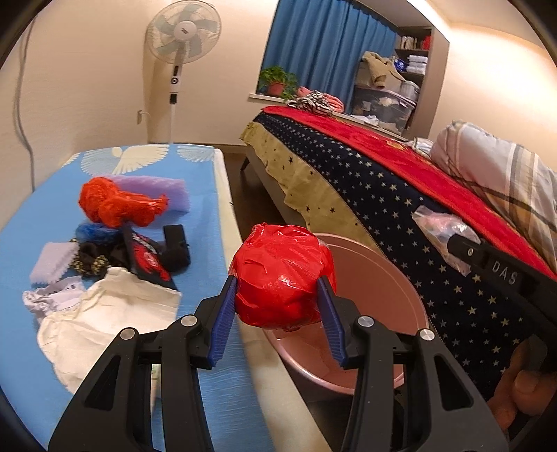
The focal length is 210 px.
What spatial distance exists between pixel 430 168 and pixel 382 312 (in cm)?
40.5

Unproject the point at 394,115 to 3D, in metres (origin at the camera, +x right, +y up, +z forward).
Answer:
(1.269, 1.228, 1.878)

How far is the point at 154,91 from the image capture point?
1097 millimetres

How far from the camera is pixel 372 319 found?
0.076 meters

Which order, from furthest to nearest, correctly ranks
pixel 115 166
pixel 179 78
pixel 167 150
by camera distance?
pixel 179 78 > pixel 167 150 > pixel 115 166

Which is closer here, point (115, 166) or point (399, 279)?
point (399, 279)

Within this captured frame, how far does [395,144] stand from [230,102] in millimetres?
1207

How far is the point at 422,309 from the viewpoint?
246mm

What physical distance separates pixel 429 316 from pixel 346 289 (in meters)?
0.159

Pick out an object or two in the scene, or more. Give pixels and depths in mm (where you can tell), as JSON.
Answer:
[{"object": "orange-red bag", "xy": [117, 205], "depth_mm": 171}, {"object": "pink bin", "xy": [400, 285], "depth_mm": 298}, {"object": "crumpled red plastic bag", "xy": [282, 275], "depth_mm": 112}, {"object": "white bag", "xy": [115, 312], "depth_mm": 130}, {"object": "blue cloth", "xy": [30, 243]}, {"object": "fan", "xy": [181, 38]}]

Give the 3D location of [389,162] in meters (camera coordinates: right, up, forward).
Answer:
(0.209, 0.121, 0.354)

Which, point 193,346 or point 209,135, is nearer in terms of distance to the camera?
point 193,346

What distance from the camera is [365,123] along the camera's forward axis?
5.965 ft

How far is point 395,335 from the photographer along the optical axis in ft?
0.220

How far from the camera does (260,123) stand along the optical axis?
1.005 m

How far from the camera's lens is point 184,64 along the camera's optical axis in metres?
1.049

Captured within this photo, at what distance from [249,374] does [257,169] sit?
955mm

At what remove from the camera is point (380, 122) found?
1.927 metres
